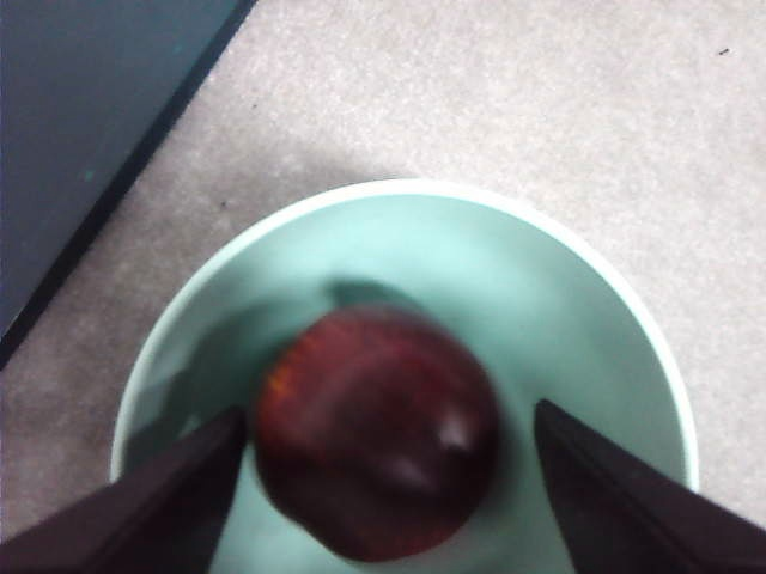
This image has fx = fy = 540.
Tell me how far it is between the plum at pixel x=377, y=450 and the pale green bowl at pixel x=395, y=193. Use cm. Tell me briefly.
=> About 5.6 cm.
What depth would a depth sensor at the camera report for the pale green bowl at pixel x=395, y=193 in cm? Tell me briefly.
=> I'd estimate 12.2 cm.
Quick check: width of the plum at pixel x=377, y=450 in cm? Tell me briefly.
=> Approximately 5.4 cm.
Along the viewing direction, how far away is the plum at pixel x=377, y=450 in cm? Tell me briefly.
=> 10.7 cm from the camera.
